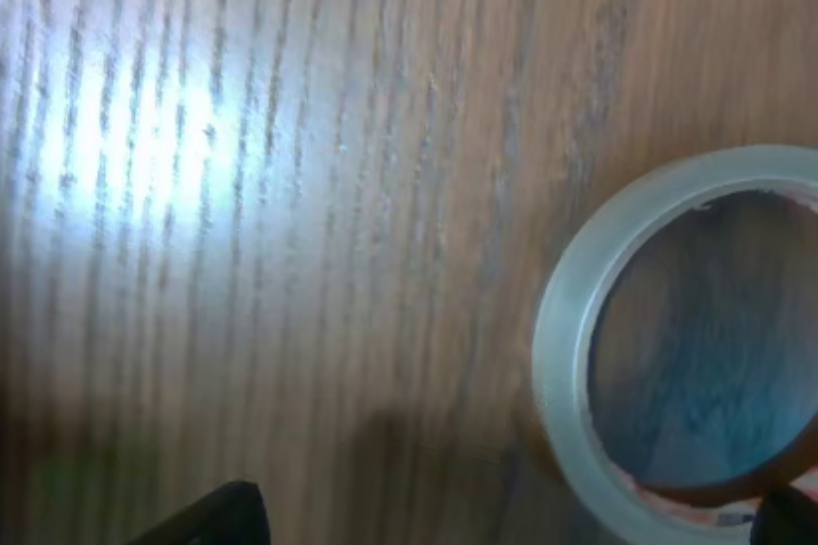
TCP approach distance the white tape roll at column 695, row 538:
1.4 inches
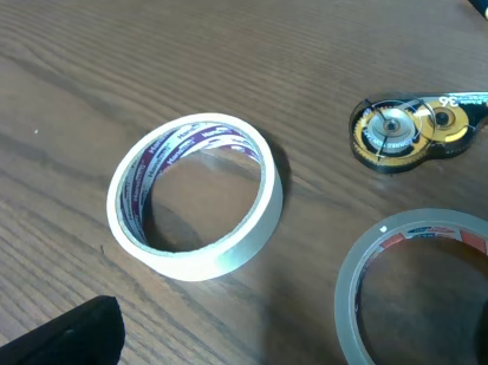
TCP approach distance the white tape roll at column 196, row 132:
5.7 inches
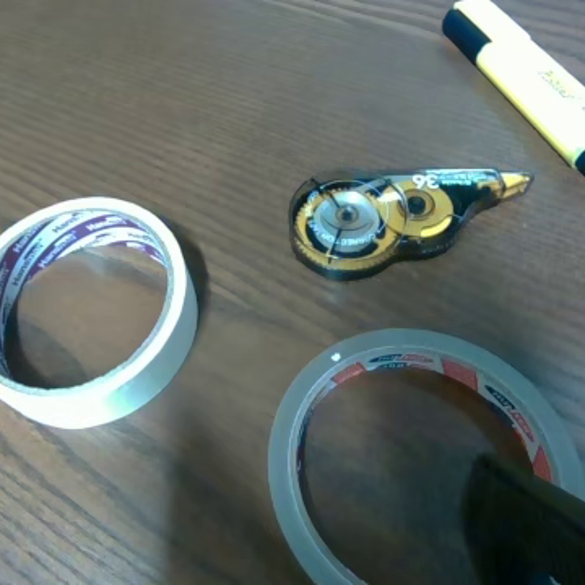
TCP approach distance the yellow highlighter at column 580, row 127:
6.1 inches
